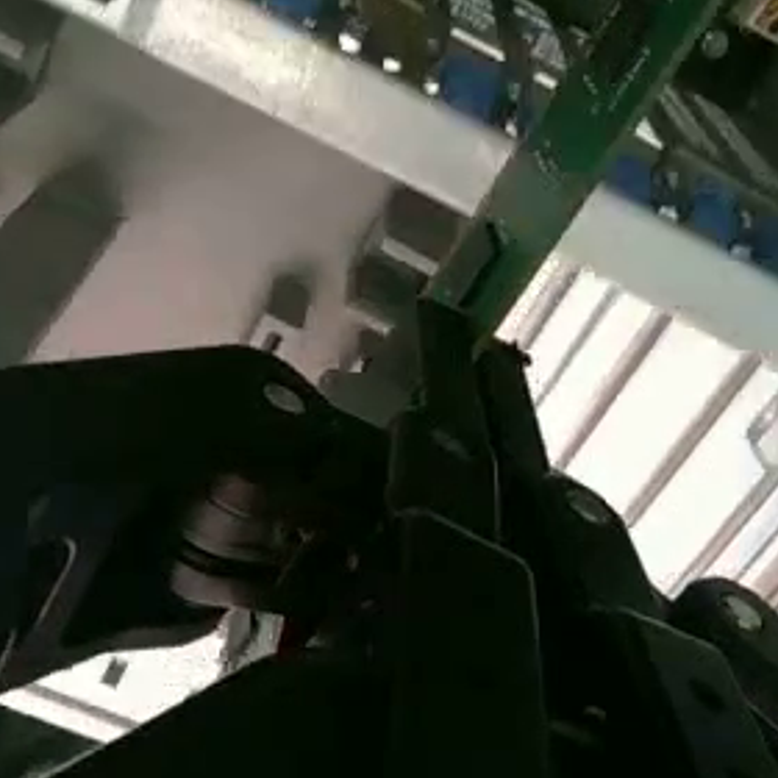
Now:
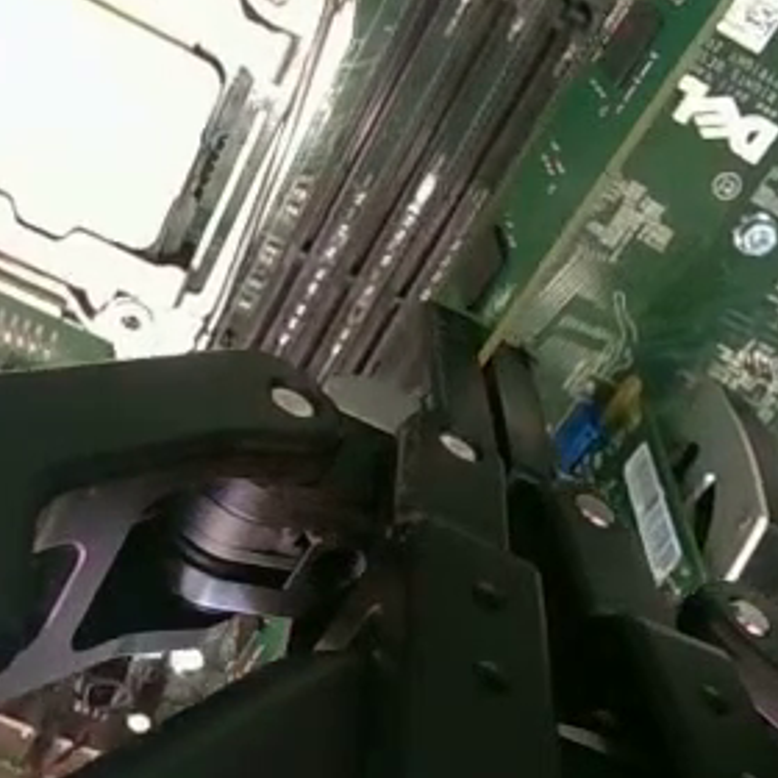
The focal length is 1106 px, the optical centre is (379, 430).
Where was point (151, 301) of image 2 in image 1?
out of view
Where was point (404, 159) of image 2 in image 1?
out of view
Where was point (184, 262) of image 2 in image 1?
out of view
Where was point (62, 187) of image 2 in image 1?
out of view
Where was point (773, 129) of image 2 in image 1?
out of view
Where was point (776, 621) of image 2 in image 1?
on the gripper
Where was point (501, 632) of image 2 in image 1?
on the gripper
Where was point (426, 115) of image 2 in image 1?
out of view
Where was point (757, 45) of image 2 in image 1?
out of view
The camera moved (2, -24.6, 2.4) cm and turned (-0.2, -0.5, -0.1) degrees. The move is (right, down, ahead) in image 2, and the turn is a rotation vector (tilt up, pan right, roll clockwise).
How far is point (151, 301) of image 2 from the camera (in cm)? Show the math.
Same point in image 1: out of view, so can't triangulate
Estimated depth: about 21.5 cm
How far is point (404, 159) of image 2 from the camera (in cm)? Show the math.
Same point in image 1: out of view, so can't triangulate
Estimated depth: about 20.1 cm
